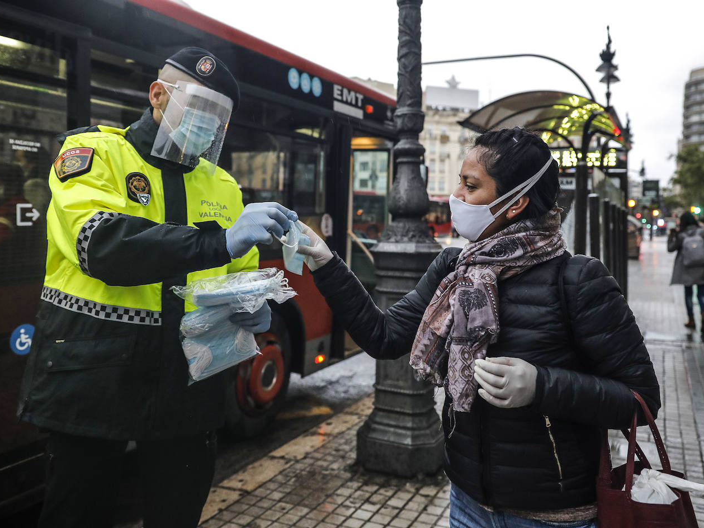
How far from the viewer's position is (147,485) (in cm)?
215

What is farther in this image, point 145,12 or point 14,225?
point 145,12

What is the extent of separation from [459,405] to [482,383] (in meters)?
0.15

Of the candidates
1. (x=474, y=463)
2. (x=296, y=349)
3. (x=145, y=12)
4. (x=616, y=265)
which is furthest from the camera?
(x=616, y=265)

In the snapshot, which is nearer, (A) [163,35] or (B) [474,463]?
(B) [474,463]

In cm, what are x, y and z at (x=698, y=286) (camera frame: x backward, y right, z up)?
(-1022, 545, -36)

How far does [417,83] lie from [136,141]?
2.56 m

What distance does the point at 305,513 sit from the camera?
12.0ft

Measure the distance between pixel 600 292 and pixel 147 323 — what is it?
1313 millimetres

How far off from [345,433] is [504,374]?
3683 millimetres

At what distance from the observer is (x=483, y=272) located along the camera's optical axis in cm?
172

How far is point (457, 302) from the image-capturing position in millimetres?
1720

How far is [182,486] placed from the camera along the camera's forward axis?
2.15m

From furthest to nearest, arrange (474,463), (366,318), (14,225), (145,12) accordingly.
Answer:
(145,12) → (14,225) → (366,318) → (474,463)

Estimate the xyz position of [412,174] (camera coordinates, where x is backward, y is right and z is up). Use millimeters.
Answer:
(-4348, 405, 598)

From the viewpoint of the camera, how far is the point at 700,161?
79.5 metres

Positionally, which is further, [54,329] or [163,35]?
[163,35]

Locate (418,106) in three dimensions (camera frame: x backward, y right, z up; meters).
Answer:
(-4.30, 0.44, 1.04)

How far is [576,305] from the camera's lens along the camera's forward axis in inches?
63.9

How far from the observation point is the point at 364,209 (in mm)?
6715

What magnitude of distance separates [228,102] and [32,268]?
1809 millimetres

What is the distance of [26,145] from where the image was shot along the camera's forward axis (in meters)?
3.35

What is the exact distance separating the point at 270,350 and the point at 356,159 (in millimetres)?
2321
